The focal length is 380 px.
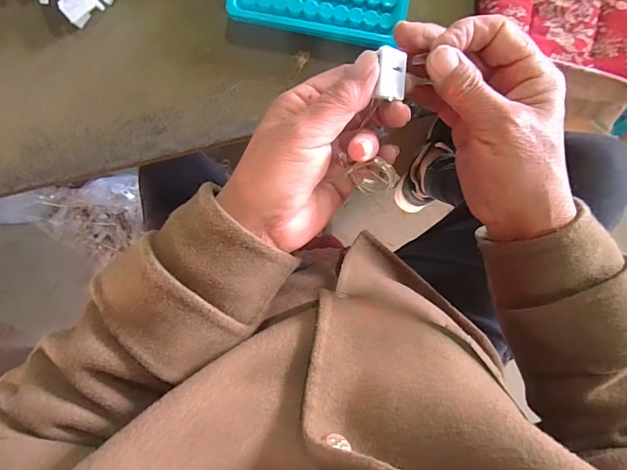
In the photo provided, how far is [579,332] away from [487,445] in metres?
0.109

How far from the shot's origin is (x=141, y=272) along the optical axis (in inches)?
8.78

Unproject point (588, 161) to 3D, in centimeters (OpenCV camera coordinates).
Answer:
(27.9, -7.4, 37.4)

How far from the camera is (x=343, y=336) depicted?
23.5cm

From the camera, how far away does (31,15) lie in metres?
0.299

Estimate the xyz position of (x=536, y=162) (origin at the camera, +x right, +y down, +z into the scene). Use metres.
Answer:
(0.122, -0.040, 0.203)

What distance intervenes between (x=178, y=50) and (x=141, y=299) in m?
0.195

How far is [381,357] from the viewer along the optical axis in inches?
9.10

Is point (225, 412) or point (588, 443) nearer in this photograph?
point (225, 412)

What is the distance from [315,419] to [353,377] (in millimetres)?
34

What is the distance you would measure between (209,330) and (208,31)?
225 millimetres

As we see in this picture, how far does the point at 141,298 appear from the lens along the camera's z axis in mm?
225

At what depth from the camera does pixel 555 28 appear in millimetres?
281

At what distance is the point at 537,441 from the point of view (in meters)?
0.161

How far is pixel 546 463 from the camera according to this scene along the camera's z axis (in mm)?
153

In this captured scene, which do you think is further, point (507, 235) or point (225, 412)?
point (507, 235)

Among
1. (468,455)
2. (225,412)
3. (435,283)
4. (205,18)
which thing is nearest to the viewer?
(468,455)

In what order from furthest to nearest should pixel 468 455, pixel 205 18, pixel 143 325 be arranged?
pixel 205 18
pixel 143 325
pixel 468 455

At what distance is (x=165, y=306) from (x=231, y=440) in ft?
0.265

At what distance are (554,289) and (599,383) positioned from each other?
0.069 meters

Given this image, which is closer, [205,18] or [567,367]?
[567,367]

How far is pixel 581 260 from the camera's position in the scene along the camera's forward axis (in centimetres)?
21.5

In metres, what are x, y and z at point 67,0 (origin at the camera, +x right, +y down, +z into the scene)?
(-0.176, -0.168, 0.287)
